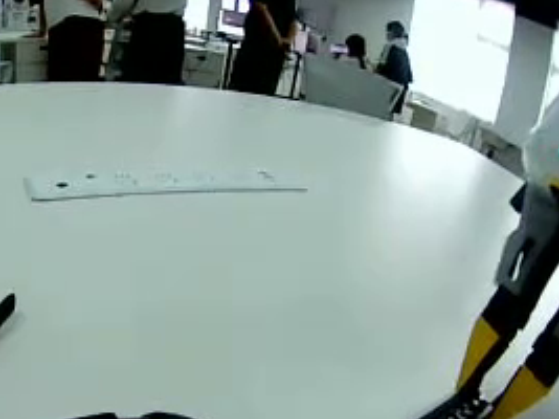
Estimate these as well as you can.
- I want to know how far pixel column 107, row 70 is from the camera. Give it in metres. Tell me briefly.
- Along the camera's viewing axis, pixel column 107, row 70 is 2.860 metres out.
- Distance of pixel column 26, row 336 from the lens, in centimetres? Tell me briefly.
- The z-distance from the camera to pixel column 26, row 336 is 18.0 centimetres.
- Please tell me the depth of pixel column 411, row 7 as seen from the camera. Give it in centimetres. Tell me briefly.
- In camera coordinates, pixel column 411, row 7 has a depth of 597.9 centimetres.
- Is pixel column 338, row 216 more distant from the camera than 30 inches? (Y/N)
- N
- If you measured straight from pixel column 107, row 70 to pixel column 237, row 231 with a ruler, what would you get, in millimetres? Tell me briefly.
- Pixel column 107, row 70 and pixel column 237, row 231 are 2925 millimetres apart.
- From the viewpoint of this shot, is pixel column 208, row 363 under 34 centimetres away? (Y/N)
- Y
